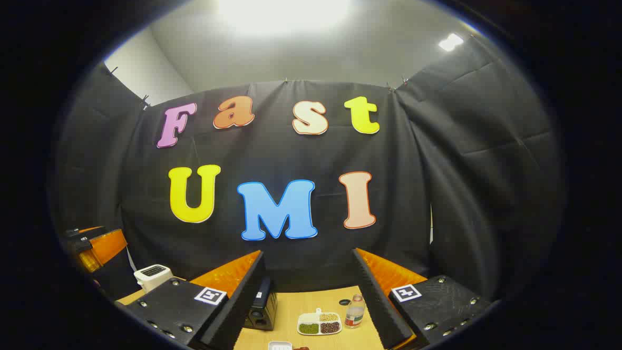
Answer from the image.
The depth of pixel (359, 219) is 76 cm.
In this image, the depth of pixel (297, 94) is roughly 89 cm.
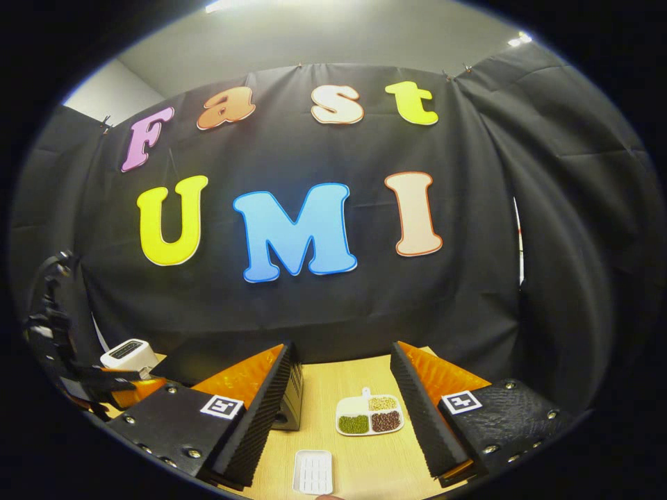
The depth of pixel (450, 149) is 66 cm.
In this image, the depth of pixel (262, 246) is roughly 63 cm.
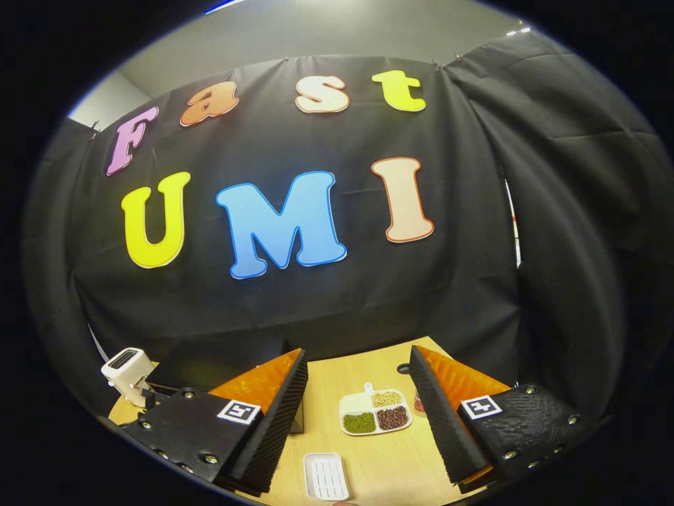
The depth of pixel (537, 276) is 52 cm.
In this image, the depth of pixel (510, 199) is roughly 61 cm.
